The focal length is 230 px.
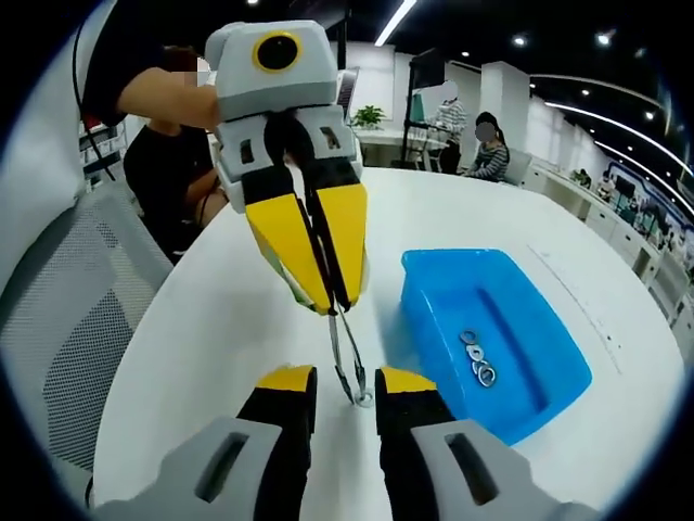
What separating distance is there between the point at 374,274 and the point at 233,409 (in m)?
0.193

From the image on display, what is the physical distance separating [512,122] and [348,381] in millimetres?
4428

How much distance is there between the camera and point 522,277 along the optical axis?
0.570ft

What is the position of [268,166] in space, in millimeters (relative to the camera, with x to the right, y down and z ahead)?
(-37, -44, 93)

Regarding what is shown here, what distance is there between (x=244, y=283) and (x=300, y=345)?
0.104m

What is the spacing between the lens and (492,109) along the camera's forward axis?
2.632 m

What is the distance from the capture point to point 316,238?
87 mm

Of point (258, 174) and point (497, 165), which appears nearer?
point (258, 174)

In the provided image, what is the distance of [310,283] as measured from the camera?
7.5 centimetres

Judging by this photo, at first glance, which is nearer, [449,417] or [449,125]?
[449,417]

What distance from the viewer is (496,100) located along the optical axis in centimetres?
247.3

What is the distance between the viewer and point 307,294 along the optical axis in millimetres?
74

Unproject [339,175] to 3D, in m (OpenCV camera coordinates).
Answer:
(-0.004, -0.040, 0.097)

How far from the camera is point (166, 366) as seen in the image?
0.136 metres

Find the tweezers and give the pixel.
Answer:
[335,347]

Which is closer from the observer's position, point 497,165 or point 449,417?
point 449,417

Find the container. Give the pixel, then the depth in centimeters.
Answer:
(519, 403), 11.9 centimeters

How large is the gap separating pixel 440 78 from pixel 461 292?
174.9 cm

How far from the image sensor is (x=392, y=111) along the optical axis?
3.541m
